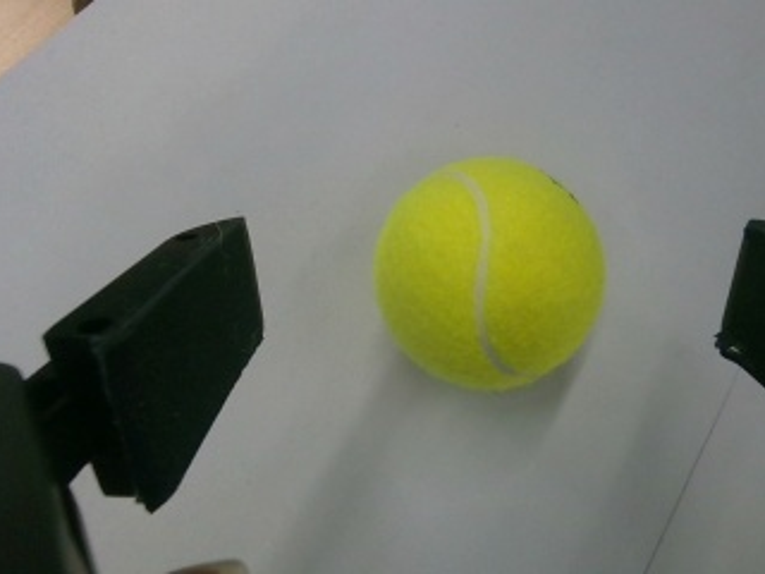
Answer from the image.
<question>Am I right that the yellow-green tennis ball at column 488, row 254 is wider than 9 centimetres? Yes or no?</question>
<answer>No.</answer>
